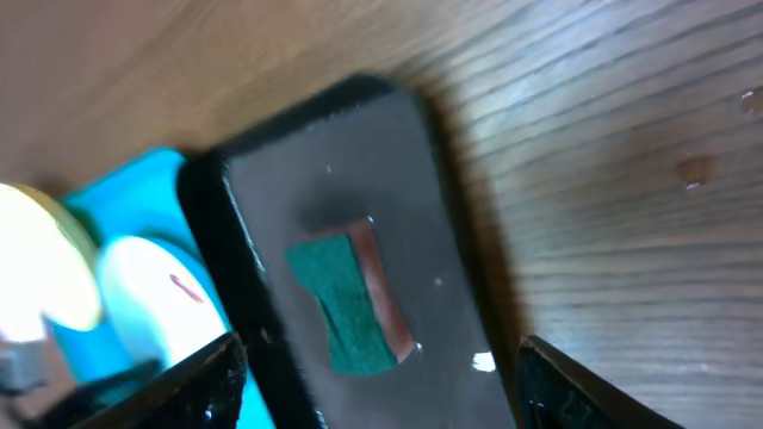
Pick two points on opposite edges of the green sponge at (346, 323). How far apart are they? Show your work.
Real size ~ 9.0 cm
Edges: (314, 241), (366, 374)
Size in pixels = sqrt((366 - 314)**2 + (374 - 241)**2) = 143 px
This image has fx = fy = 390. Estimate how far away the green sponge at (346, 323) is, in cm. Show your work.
Distance from the camera = focal length * real size / size in pixels = 390 * 9.0 / 143 = 24.5 cm
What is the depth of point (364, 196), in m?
0.238
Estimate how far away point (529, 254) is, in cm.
20.6
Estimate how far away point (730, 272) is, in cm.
16.7
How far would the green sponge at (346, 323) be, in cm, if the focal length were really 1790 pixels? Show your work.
Distance from the camera = focal length * real size / size in pixels = 1790 * 9.0 / 143 = 112.7 cm
